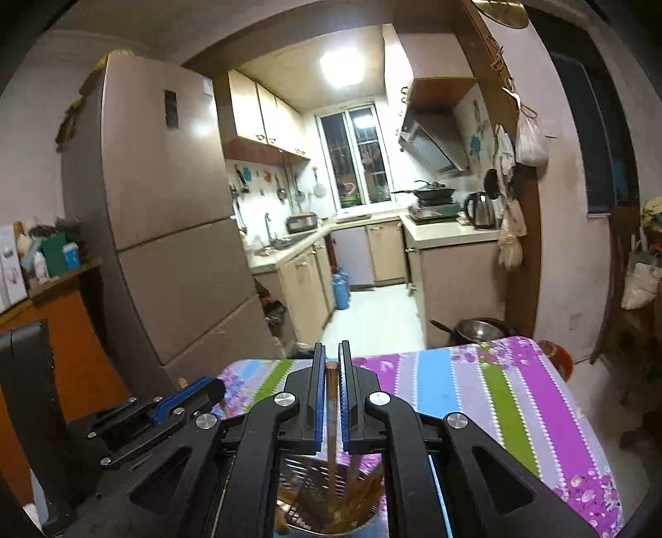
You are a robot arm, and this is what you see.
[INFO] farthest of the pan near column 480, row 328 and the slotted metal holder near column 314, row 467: the pan
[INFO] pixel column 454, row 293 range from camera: 1.3 metres
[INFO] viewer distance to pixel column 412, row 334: 1.8 metres
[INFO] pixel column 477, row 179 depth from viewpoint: 1.4 metres
